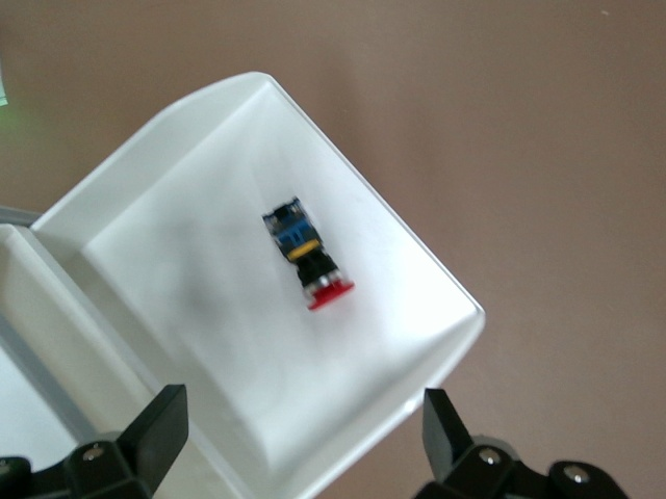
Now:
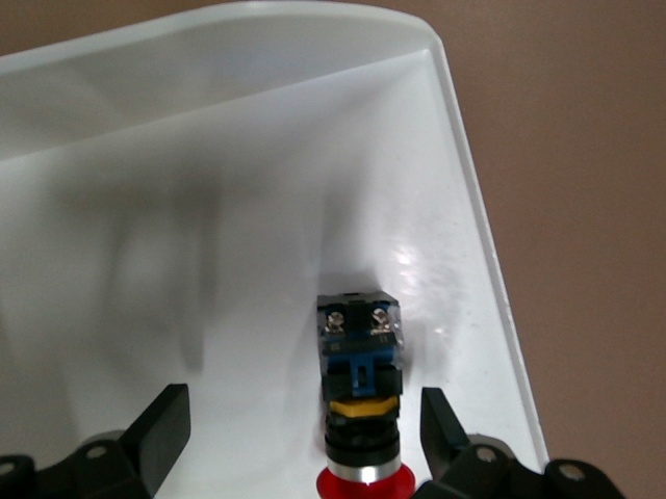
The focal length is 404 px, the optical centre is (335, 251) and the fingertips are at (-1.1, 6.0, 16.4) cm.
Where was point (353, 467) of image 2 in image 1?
[315, 280]
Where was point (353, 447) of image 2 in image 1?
[310, 272]
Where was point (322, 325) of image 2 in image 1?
[270, 227]
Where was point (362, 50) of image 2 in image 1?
[236, 99]
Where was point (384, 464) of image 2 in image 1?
[328, 272]
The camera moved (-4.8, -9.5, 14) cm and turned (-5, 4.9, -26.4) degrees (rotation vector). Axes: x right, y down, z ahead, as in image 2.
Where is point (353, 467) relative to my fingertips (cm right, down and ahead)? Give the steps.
In image 1: (315, 280)
Lens distortion: small
Corrected for the turn = (315, 280) rotated by (5, -4.9, 26.4) degrees = (278, 226)
Shift in y = 226 - 467 = -241 px
Pixels from centre = 226 - 251 = -25 px
Depth = (focal length × move down - pixels from centre × move ahead) / shift = (404 × (-9.5) - (-25) × 14) / (-241) = (-3838 - (-350)) / (-241) = -3488 / (-241) = 14.5 cm
Right of the camera = (x - centre x) × depth / focal length = (353 - 335) × 14.5 / 404 = 0.6 cm
Down from the camera = (y - centre y) × depth / focal length = (467 - 251) × 14.5 / 404 = 7.8 cm
Offset = (right, down, depth) - fingertips = (0.6, 7.8, 14.5) - (-1.1, 6.0, 16.4) = (1.7, 1.8, -1.9) cm
Is that point where the fingertips would close? maybe
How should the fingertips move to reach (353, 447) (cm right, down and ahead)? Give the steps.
In image 1: (310, 272)
Lens distortion: small
Corrected for the turn = (310, 272) rotated by (5, -4.9, 26.4) degrees = (277, 217)
Shift in y = 217 - 447 = -230 px
Pixels from centre = 217 - 251 = -34 px
Depth = (focal length × move down - pixels from centre × move ahead) / shift = (404 × (-9.5) - (-34) × 14) / (-230) = (-3838 - (-476)) / (-230) = -3362 / (-230) = 14.6 cm
Right of the camera = (x - centre x) × depth / focal length = (353 - 335) × 14.6 / 404 = 0.7 cm
Down from the camera = (y - centre y) × depth / focal length = (447 - 251) × 14.6 / 404 = 7.1 cm
Offset = (right, down, depth) - fingertips = (0.7, 7.1, 14.6) - (-1.1, 6.0, 16.4) = (1.8, 1.1, -1.8) cm
Is that point where the fingertips would close? yes
